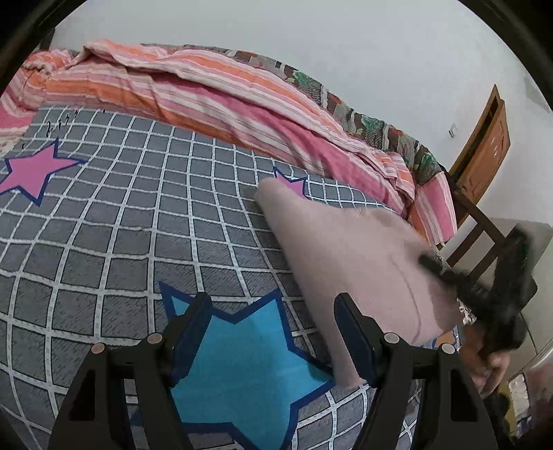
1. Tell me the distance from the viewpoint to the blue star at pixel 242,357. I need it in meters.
0.139 m
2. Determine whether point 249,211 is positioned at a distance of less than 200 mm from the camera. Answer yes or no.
No
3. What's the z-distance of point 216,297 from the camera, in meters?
0.168 m
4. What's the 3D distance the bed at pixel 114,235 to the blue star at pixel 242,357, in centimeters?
15.5 cm
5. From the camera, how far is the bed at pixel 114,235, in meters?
0.158 m
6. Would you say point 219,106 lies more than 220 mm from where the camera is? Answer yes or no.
Yes
